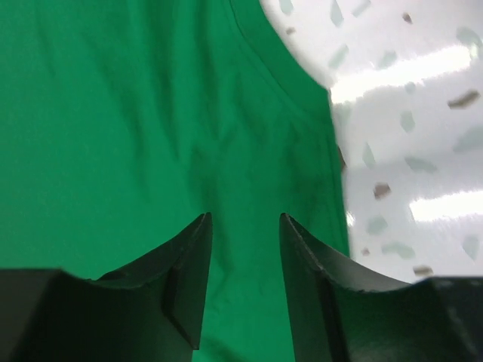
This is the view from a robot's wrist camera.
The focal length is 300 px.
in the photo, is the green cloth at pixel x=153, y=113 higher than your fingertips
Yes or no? yes
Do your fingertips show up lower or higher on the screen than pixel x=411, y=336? higher
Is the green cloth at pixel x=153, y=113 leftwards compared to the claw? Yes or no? yes
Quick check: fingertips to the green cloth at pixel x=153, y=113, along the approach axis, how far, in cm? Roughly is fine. roughly 11 centimetres
